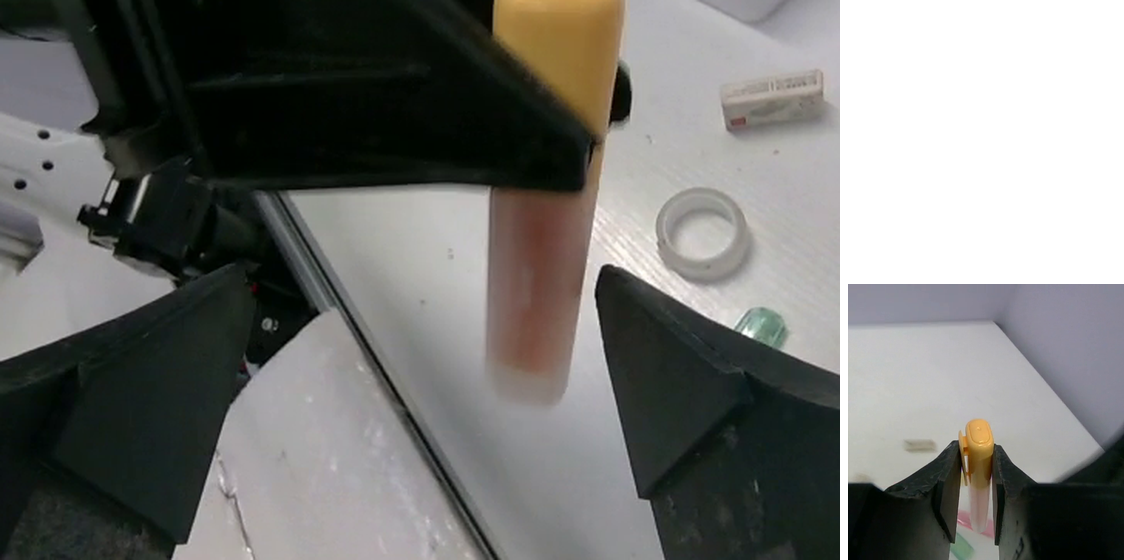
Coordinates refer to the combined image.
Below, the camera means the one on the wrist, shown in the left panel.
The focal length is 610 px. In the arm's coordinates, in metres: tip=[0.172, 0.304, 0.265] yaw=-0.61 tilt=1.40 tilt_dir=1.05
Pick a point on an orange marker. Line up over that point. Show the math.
Orange marker: at (535, 255)
Where the gripper would land: (641, 425)
Gap right in the picture ~ 0.032 m (measured in the arm's xy plane; from this camera angle, the point appears left of the landing spot)
Gap up in the picture ~ -0.002 m
Picture right, in the arm's axes = (cos(yaw), sin(yaw)) = (cos(-0.61), sin(-0.61)) = (0.820, -0.573)
Picture up, in the arm's axes = (-sin(yaw), cos(yaw)) = (0.573, 0.820)
Move = gap right * picture right + gap up * picture up = 0.032 * (0.820, -0.573) + (-0.002) * (0.573, 0.820) = (0.025, -0.020) m
Goal = tip + move = (0.172, 0.304) + (0.025, -0.020) = (0.197, 0.284) m
Distance to move = sqrt(0.025**2 + (-0.020)**2) = 0.032 m
Lined up before the move (within 0.02 m)? 0.032 >= 0.02, so no
